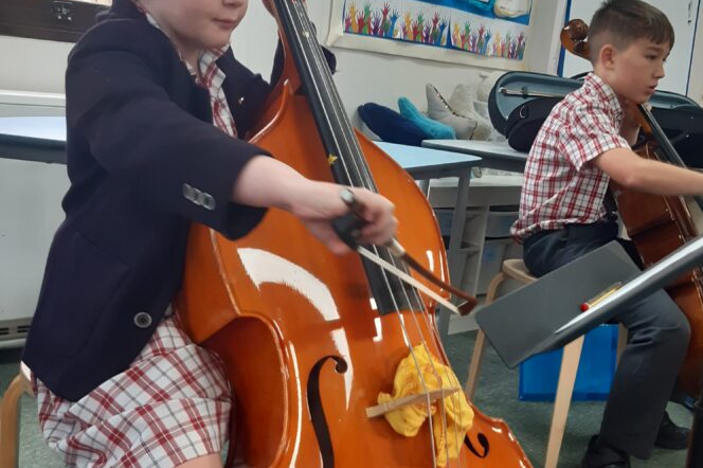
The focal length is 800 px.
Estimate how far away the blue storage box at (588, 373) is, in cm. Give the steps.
Endpoints: (520, 365), (616, 365)
Physical size ~ 27.1 cm
Size in the image = 616 - 520 = 96 px
Distance = focal length * physical size / size in the image = 800 * 27.1 / 96 = 225.8 cm
